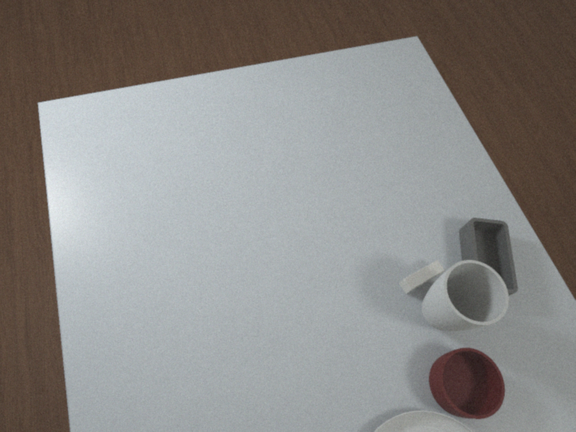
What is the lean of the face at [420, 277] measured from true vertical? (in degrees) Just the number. 90
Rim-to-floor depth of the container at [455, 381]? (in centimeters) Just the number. 3.1
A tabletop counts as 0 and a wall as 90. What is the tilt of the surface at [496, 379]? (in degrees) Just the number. 88
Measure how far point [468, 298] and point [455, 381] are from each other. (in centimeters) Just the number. 10.7
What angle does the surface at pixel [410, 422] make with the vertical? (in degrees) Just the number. 68
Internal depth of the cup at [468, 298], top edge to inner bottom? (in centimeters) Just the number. 9.7
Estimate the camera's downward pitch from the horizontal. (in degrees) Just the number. 64
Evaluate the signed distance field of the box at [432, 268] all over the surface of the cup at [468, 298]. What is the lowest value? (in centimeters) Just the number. 1.1
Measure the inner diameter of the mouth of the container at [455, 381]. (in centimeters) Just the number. 7.3
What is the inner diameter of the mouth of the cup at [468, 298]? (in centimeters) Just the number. 7.0
